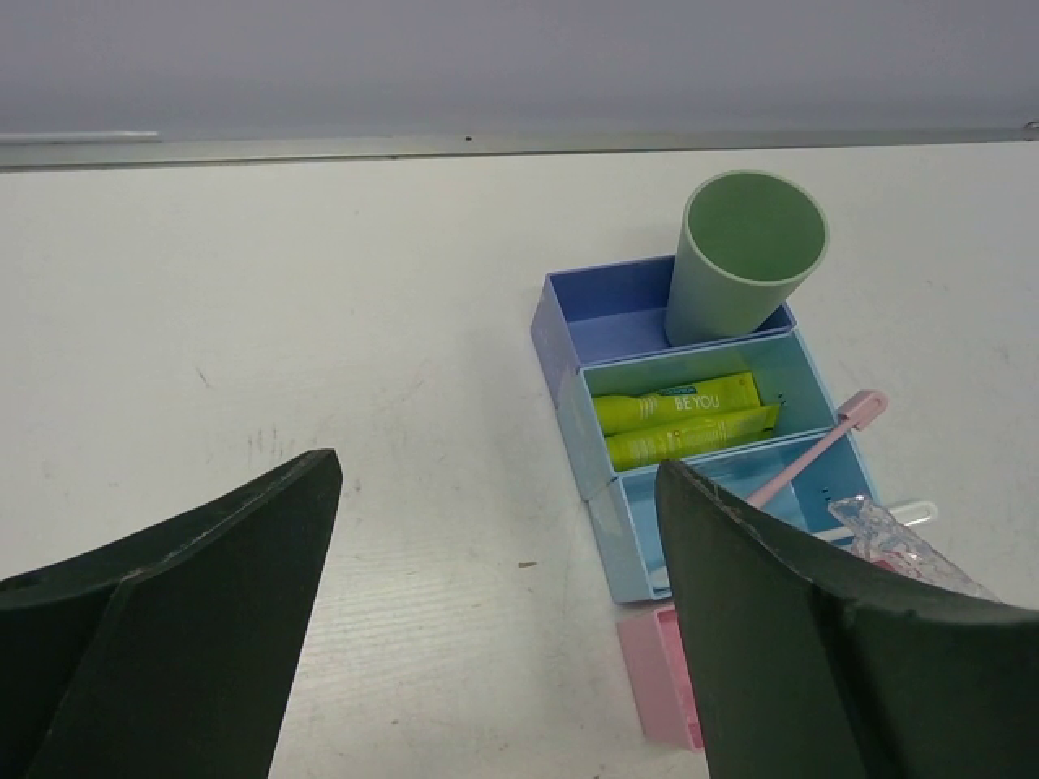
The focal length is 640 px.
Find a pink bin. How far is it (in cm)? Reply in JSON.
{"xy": [651, 640], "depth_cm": 36.3}
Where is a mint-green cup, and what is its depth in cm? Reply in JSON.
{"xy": [752, 242], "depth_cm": 44.0}
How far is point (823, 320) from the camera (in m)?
0.554
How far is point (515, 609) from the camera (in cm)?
41.3
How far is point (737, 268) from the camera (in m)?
0.462
